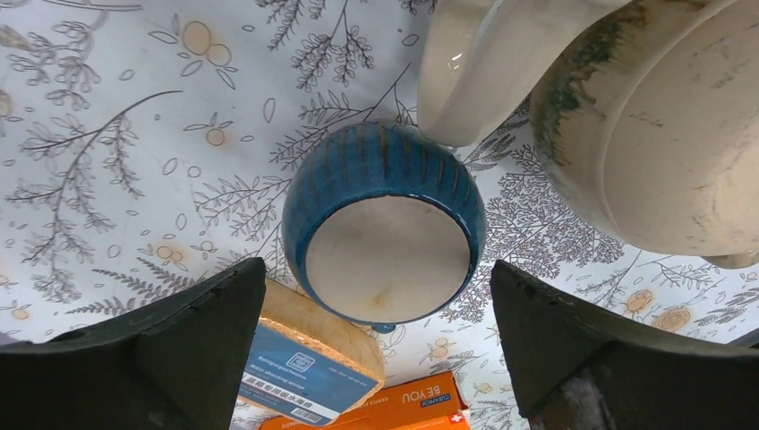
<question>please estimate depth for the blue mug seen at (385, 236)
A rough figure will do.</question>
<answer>About 138 mm</answer>
